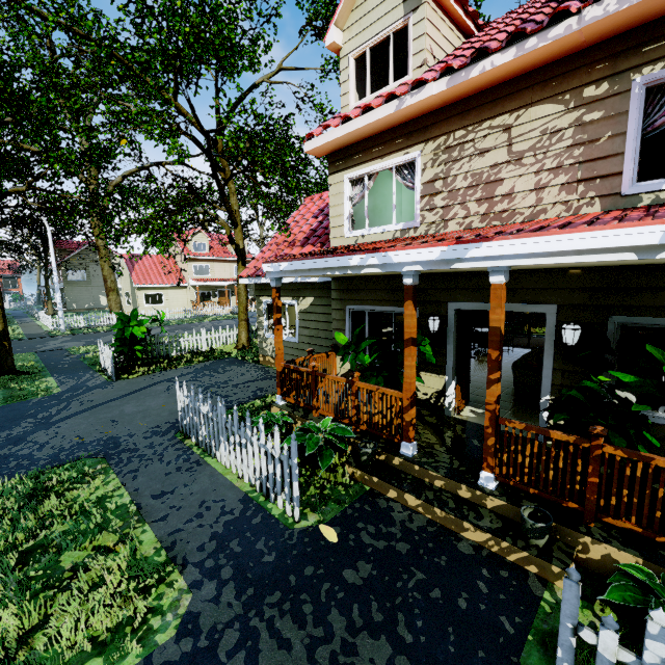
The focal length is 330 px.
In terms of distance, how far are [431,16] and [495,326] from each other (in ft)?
19.9

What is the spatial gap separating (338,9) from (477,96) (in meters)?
3.89

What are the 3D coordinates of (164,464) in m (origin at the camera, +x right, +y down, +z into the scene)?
(-2.98, 2.35, 5.91)

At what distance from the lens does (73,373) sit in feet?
41.0

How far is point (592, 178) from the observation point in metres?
4.61

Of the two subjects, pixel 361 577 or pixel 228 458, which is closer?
pixel 361 577

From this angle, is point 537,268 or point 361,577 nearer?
point 361,577

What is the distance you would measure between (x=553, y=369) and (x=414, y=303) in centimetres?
253

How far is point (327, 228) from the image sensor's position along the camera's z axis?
10953mm

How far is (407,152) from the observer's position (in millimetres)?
6512

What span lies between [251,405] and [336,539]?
6.64 meters

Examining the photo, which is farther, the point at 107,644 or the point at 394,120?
the point at 394,120

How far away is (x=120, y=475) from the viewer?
5613 mm

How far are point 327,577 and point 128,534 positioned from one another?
2.68m

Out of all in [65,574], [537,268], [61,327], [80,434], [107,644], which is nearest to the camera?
[107,644]

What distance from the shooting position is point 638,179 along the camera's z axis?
24.6ft

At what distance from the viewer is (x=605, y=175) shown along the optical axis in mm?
4500

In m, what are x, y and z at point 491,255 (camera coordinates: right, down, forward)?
(1.80, -0.87, 3.74)

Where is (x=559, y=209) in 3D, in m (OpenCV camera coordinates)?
(3.35, -1.82, 4.91)

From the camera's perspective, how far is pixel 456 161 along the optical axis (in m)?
5.88

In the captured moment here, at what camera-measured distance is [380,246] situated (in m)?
5.26

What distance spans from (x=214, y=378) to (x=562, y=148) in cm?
1033

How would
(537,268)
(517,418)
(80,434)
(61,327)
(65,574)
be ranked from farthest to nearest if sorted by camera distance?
1. (61,327)
2. (80,434)
3. (517,418)
4. (537,268)
5. (65,574)
